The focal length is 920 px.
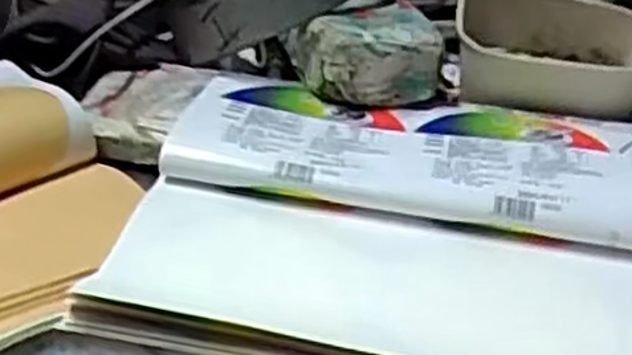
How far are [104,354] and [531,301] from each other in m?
0.287

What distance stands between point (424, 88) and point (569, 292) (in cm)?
20.6

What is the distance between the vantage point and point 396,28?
71.5 centimetres

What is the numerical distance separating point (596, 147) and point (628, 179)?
0.152 ft

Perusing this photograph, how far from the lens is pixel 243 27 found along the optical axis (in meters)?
0.719

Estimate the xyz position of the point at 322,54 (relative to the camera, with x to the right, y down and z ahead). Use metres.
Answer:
(0.005, -0.094, 0.709)

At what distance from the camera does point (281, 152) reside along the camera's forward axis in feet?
2.172

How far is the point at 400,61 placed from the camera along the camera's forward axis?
710 millimetres

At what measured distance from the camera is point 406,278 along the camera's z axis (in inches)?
24.31

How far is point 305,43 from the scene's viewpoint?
74.0 cm

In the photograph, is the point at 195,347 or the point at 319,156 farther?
the point at 319,156

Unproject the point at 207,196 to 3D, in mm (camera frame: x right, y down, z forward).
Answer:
(-77, 14, 656)

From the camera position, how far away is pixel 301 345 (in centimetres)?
49.9

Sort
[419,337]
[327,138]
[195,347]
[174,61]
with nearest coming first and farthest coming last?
1. [195,347]
2. [419,337]
3. [327,138]
4. [174,61]

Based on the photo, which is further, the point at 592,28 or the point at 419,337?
the point at 592,28

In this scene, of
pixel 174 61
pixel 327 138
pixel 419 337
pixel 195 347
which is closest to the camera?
pixel 195 347

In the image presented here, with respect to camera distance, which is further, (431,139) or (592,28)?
(592,28)

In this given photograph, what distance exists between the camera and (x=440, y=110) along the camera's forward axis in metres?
0.733

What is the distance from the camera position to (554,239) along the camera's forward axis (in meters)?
0.632

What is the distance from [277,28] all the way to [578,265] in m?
0.291

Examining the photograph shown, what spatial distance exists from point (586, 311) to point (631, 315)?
0.103 ft

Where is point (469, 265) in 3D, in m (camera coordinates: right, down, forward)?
(0.105, 0.060, 0.623)

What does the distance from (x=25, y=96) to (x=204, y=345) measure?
25.9cm
